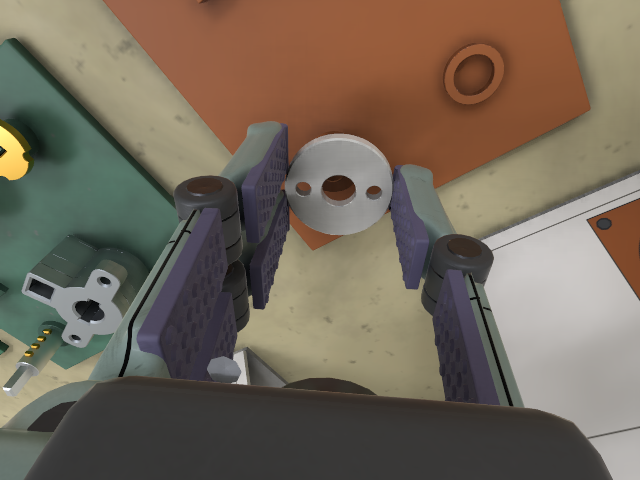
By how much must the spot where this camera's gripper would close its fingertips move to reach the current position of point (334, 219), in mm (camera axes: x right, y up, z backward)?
(-1, -3, -16)

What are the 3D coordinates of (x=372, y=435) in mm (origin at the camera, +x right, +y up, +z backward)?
(3, -11, -21)

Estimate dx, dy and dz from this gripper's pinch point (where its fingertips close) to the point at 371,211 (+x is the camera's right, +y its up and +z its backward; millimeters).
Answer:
(13, 0, -13)

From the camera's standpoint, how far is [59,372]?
0.304 meters

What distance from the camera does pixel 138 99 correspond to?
0.570ft

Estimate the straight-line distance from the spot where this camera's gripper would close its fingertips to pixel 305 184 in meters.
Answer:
0.058

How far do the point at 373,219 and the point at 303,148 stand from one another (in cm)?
3.8

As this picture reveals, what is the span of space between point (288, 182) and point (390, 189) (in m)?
0.037

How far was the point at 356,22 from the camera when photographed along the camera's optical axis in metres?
0.145

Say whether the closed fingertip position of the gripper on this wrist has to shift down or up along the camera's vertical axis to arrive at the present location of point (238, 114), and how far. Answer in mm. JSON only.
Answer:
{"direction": "up", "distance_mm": 44}

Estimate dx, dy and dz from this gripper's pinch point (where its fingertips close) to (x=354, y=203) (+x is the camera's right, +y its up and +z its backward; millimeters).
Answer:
(7, 2, -12)

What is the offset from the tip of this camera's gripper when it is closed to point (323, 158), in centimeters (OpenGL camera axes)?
(-0.5, 1.7, -0.2)

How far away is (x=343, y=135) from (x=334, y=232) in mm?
39

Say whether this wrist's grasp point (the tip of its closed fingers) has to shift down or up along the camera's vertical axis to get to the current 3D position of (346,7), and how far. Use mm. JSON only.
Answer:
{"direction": "up", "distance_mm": 75}

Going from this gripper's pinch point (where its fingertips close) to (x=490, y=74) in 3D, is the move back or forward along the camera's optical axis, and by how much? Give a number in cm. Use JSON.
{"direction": "forward", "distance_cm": 2.0}

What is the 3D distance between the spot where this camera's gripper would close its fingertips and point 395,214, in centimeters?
2.0

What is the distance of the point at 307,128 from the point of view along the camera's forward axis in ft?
0.558

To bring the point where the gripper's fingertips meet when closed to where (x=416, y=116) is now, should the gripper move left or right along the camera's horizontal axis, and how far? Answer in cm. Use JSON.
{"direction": "right", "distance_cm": 3.5}

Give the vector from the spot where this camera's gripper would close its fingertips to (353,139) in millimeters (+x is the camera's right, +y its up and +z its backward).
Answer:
(5, 23, 2)

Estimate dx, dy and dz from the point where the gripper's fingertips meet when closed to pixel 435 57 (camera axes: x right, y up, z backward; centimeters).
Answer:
(3.9, 6.0, -1.8)
